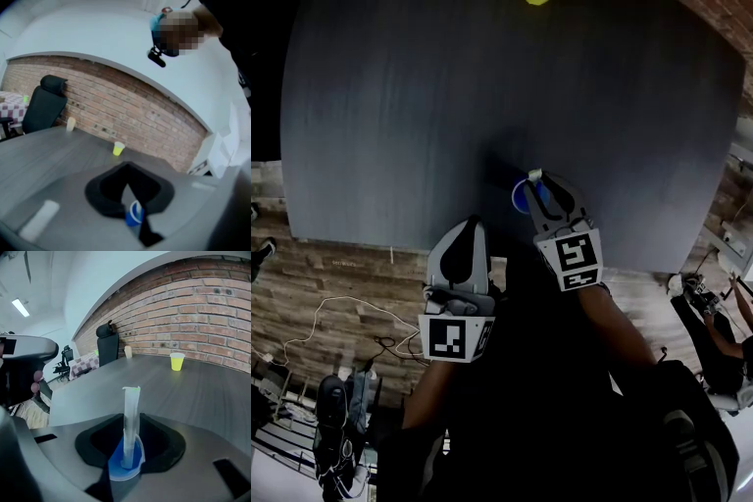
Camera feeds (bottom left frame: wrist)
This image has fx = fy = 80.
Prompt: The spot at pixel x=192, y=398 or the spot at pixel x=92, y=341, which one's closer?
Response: the spot at pixel x=192, y=398

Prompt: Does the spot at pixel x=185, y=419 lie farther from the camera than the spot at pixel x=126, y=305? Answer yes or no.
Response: no

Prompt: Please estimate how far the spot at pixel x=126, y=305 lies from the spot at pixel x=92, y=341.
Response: 1.158 m

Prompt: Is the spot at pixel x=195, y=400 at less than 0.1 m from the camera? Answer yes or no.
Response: no

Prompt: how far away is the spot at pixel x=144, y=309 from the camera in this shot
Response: 0.478 m

